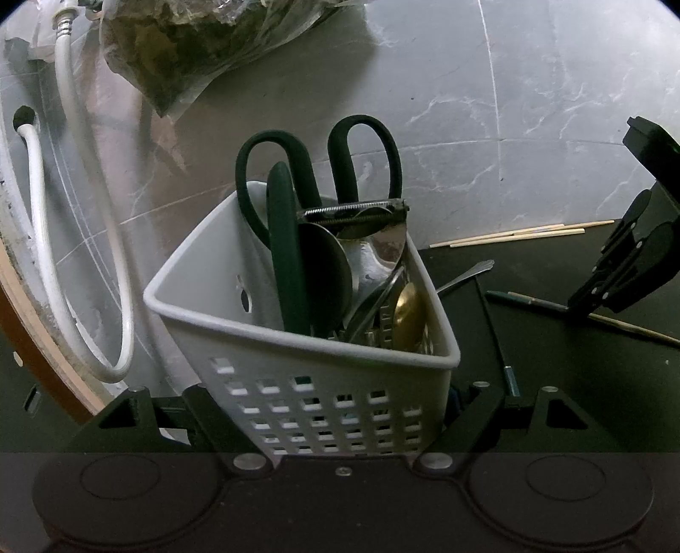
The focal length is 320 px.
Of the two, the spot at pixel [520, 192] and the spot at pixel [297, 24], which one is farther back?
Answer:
the spot at pixel [520, 192]
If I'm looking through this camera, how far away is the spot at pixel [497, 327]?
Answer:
about 279 millimetres
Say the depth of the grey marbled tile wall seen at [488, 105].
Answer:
about 322 millimetres
